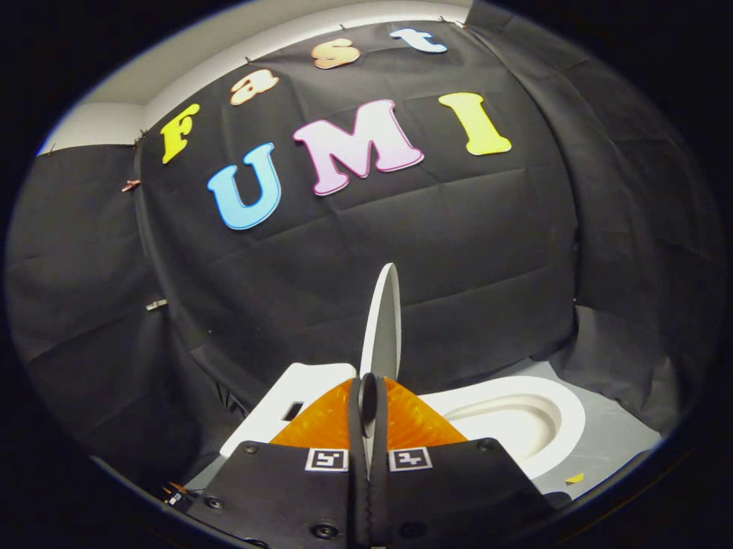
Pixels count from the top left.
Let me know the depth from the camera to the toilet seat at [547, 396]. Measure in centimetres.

35.9 centimetres

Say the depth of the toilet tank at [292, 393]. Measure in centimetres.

48.1 centimetres

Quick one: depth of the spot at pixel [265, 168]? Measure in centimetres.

76.7 centimetres

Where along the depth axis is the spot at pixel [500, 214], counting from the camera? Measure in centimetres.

69.8 centimetres

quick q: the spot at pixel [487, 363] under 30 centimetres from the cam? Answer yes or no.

No

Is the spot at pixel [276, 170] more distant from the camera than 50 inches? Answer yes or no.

No

